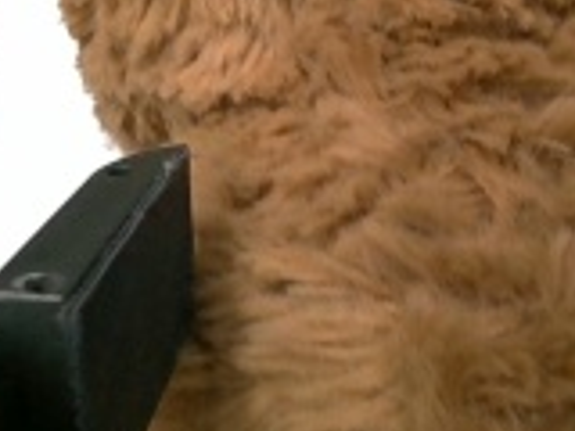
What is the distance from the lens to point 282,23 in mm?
117

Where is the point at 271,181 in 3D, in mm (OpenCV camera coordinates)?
(-2, -5, 111)

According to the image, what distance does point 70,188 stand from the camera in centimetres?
23.9

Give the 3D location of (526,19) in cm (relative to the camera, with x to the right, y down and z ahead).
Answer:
(3.5, -2.9, 11.0)

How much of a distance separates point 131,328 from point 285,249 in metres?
0.032

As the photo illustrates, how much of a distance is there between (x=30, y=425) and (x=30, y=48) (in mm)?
213

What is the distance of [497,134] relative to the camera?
0.343 ft

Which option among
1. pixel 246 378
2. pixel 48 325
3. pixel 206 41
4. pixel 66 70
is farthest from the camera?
pixel 66 70

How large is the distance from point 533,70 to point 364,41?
0.98 inches

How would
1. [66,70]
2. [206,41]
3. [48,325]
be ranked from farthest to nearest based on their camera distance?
[66,70], [206,41], [48,325]

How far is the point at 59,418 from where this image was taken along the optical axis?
68 mm

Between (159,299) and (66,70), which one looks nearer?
(159,299)

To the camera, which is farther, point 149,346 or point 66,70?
point 66,70

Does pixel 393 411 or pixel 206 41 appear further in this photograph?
pixel 206 41

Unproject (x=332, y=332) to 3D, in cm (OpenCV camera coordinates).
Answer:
(0.6, 1.4, 9.9)

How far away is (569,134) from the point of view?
0.105 m

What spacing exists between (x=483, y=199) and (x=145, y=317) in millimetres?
47

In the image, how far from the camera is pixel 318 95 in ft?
0.374

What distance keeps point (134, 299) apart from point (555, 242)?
0.177 ft

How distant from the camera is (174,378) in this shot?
90mm

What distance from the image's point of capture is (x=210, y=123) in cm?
12.5

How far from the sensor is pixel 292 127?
0.374 feet

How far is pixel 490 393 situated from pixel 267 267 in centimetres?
3.1
